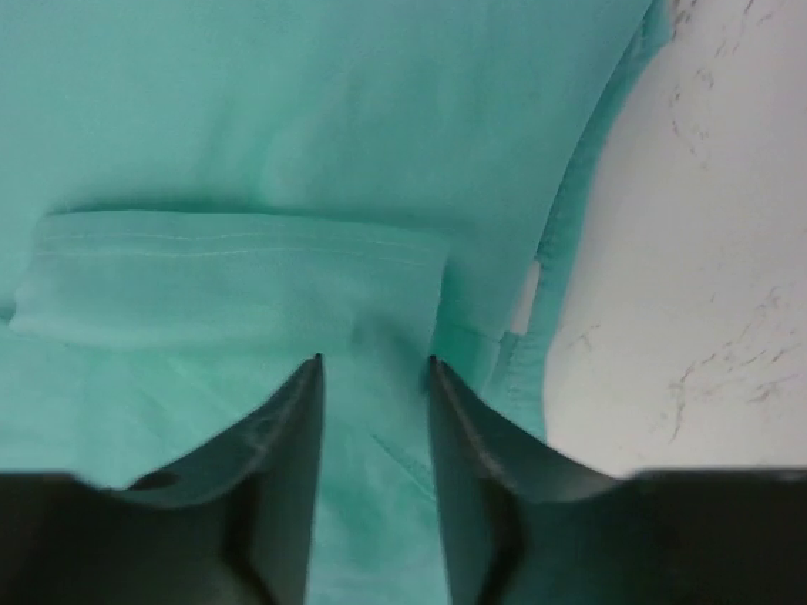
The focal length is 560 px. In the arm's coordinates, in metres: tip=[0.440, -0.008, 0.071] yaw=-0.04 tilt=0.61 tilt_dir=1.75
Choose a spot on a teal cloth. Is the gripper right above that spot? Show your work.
Teal cloth: at (265, 170)
Going straight down, the gripper lands at: (391, 333)
Error right in the image ≈ -0.047 m
Error up in the image ≈ 0.051 m
Image right, in the arm's axes = (cos(yaw), sin(yaw)) = (cos(-0.04), sin(-0.04)) = (0.999, -0.040)
Image up, in the arm's axes = (-sin(yaw), cos(yaw)) = (0.040, 0.999)
Move = error right × image right + error up × image up = -0.047 × (0.999, -0.040) + 0.051 × (0.040, 0.999) = (-0.045, 0.053) m
New position = tip + move = (0.440, -0.008) + (-0.045, 0.053) = (0.395, 0.045) m
Length of the move = √((-0.045)² + 0.053²) = 0.070 m
Lined up (within 0.02 m)? 0.070 ≥ 0.02, so no
